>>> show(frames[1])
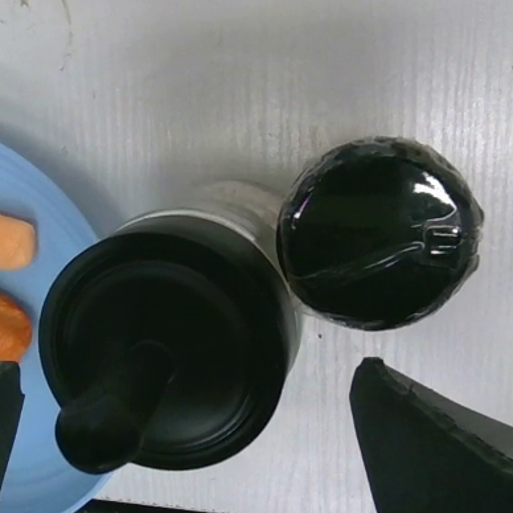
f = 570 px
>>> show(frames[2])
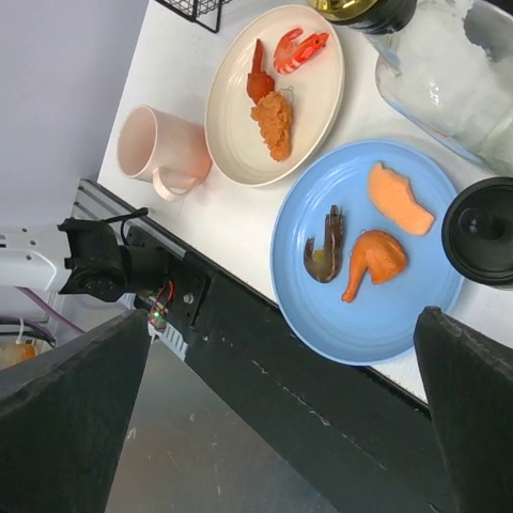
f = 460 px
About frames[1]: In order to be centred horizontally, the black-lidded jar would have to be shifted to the right.
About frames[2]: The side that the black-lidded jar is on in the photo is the right.
